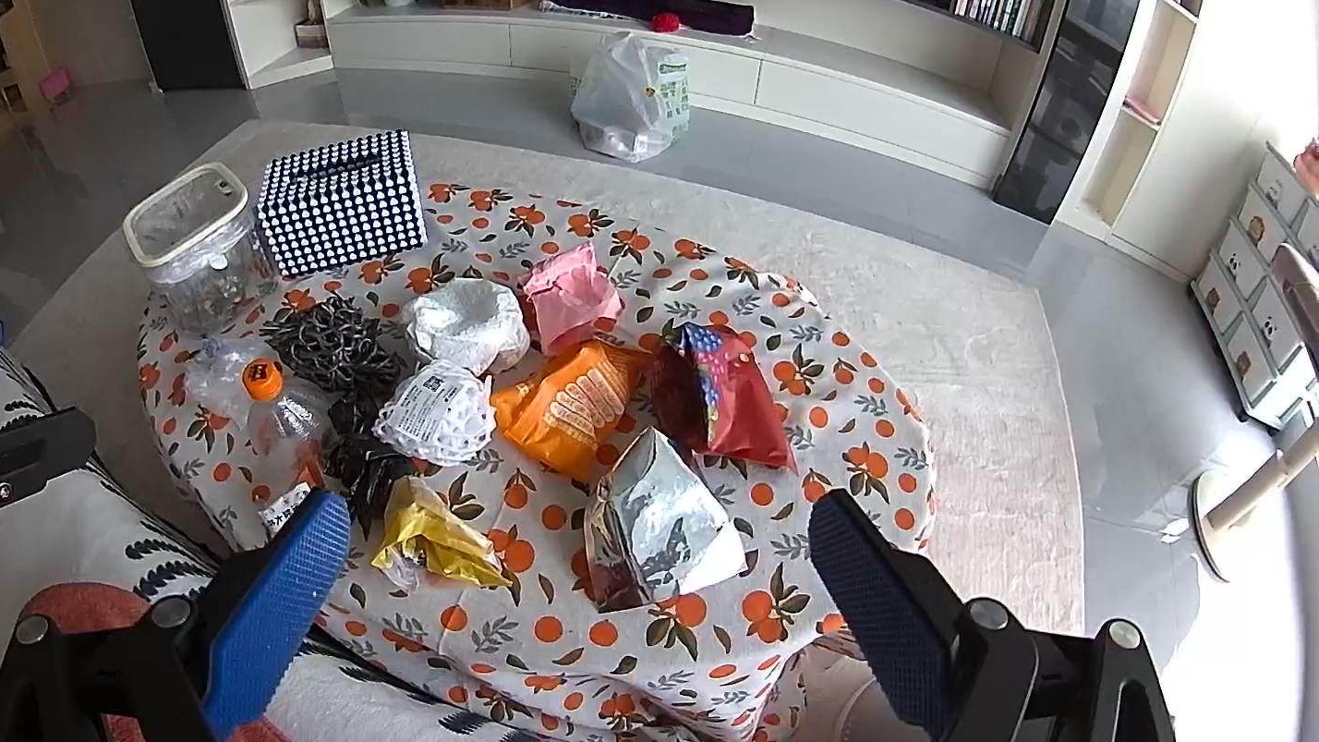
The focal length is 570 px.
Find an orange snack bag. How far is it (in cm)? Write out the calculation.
Location: (572, 404)
Edge pixels: (530, 457), (593, 339)
Size in pixels = √((593 - 530)² + (457 - 339)²) = 134 px
Physical size ≈ 11.0 cm
Depth = focal length · physical size / size in pixels = 570 · 11.0 / 134 = 46.8 cm
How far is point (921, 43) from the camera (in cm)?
156.7
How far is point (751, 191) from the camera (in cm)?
145.4
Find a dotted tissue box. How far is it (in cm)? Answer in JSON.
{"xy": [341, 200], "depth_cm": 58.2}
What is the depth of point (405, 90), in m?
1.928
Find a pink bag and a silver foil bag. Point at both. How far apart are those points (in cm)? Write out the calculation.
Pink bag: pixel (572, 298), depth ≈ 55.1 cm
Silver foil bag: pixel (659, 529), depth ≈ 40.0 cm
Difference across the image ≈ 19.1 cm
Depth difference = 55.1 - 40.0 = 15.1 cm
Distance = √(difference across the image² + depth difference²) = √(19.1² + 15.1²) = 24.3 cm
